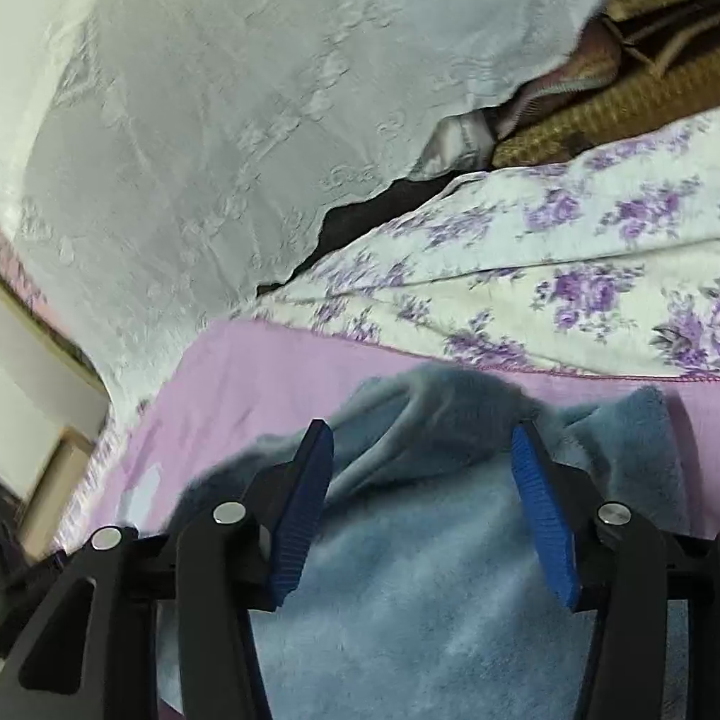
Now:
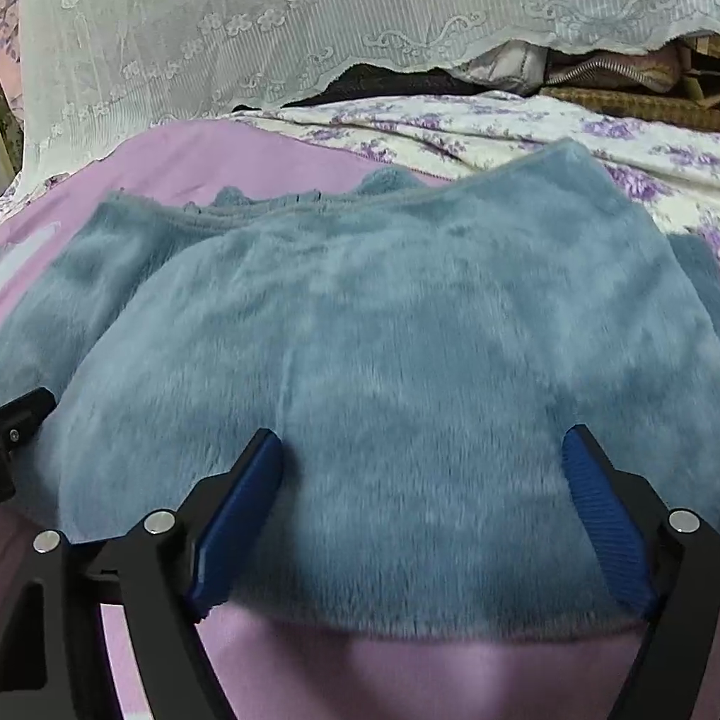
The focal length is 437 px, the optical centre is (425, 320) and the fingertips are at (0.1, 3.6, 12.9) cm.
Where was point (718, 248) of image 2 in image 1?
[699, 339]
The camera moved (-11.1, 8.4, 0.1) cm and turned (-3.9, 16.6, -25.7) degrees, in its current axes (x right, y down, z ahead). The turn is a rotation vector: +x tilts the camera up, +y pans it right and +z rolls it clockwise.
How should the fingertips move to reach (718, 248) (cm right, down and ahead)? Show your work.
In image 1: (699, 339)
Lens distortion: too large to triangulate
Estimated depth ≈ 21.5 cm
Right of the camera ≈ 17.5 cm
Down from the camera ≈ -4.3 cm
From the fingertips = (right, down, depth) − fingertips = (17.5, -4.3, 21.5) − (0.1, 3.6, 12.9) = (17.4, -7.9, 8.6) cm
Is that point where the fingertips would close? no
